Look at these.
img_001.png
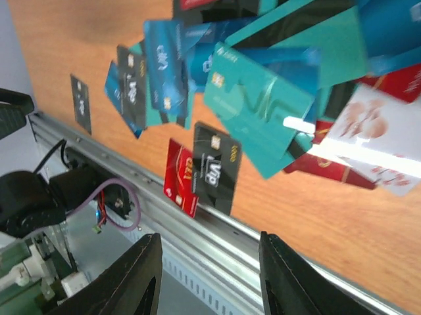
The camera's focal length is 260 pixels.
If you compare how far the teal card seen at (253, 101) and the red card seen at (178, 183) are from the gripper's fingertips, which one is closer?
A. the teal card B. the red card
A
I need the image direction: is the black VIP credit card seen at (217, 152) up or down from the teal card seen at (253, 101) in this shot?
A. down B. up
A
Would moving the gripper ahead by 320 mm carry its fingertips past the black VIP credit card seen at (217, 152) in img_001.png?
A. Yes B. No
A
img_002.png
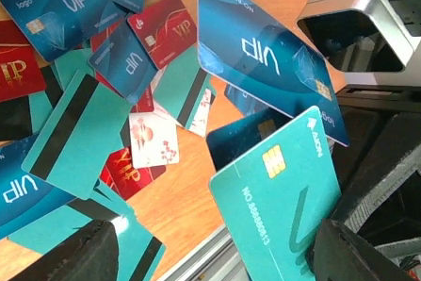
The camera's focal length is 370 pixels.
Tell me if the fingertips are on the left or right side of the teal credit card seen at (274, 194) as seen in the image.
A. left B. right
A
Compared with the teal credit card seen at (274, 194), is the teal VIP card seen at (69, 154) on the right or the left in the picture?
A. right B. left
B
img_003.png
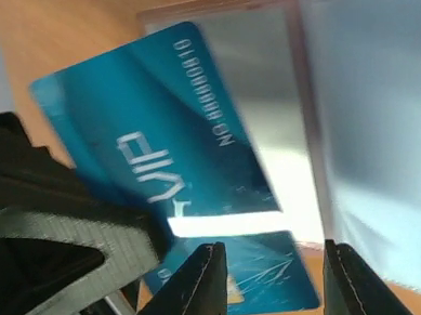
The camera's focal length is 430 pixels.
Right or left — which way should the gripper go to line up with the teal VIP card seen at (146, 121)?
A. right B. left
B
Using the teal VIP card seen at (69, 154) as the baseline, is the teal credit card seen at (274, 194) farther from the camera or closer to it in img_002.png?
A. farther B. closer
B
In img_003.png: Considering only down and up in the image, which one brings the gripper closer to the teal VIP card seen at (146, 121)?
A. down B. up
B
